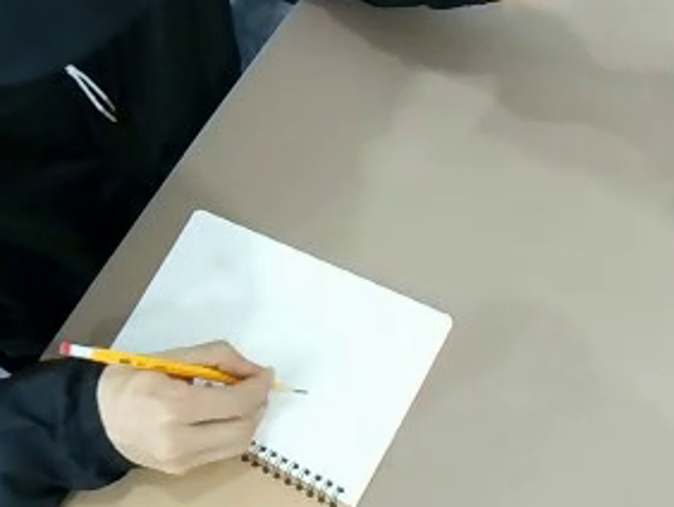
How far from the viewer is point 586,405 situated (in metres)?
0.529

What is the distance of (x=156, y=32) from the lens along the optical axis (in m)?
0.616

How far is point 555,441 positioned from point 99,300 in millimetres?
339

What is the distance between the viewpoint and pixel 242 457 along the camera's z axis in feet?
1.807

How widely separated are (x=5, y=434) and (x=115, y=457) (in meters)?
0.073

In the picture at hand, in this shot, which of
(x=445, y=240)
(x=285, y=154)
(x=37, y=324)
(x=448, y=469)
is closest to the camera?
(x=448, y=469)

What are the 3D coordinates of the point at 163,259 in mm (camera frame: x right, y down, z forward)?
(-126, 4, 625)

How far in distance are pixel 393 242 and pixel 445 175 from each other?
63mm

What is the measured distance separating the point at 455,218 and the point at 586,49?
178 millimetres

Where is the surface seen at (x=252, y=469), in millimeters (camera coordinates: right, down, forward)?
(-54, 140, 546)

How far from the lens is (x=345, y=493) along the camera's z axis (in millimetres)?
531

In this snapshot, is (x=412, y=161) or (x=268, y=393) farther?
(x=412, y=161)

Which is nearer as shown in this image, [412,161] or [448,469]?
[448,469]

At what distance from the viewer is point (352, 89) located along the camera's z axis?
2.153 feet

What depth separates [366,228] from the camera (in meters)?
0.606

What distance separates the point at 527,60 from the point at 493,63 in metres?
0.026

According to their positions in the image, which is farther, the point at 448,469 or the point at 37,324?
the point at 37,324

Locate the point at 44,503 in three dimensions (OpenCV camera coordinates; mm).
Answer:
(-193, 164, 533)

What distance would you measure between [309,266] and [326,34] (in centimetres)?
20.3

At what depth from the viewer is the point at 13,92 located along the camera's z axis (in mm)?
547

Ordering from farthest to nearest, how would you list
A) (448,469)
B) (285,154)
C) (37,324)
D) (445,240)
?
(37,324) > (285,154) > (445,240) > (448,469)

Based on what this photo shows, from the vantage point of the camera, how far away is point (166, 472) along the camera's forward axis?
506mm

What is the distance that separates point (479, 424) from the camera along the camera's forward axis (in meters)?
0.536
